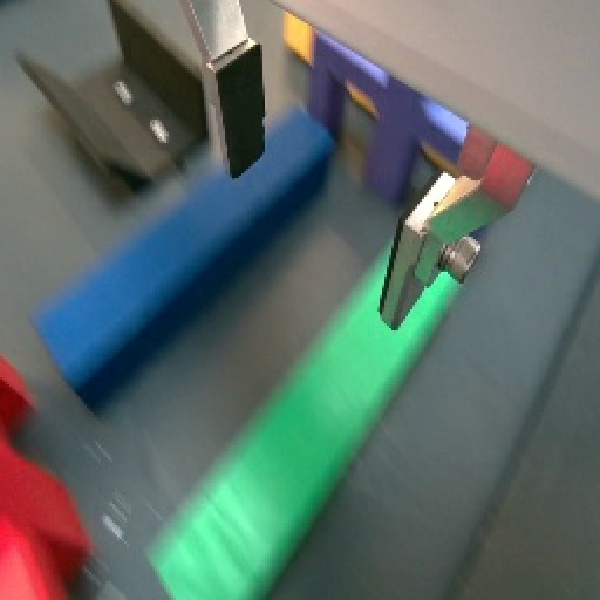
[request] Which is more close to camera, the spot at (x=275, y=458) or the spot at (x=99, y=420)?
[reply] the spot at (x=275, y=458)
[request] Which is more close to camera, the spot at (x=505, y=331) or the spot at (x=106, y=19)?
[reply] the spot at (x=505, y=331)
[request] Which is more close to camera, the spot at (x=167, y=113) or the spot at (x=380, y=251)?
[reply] the spot at (x=380, y=251)
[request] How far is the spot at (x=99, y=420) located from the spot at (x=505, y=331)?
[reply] 258 mm
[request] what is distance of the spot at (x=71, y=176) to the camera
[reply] 279 mm
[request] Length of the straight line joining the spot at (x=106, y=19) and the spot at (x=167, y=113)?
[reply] 141 mm
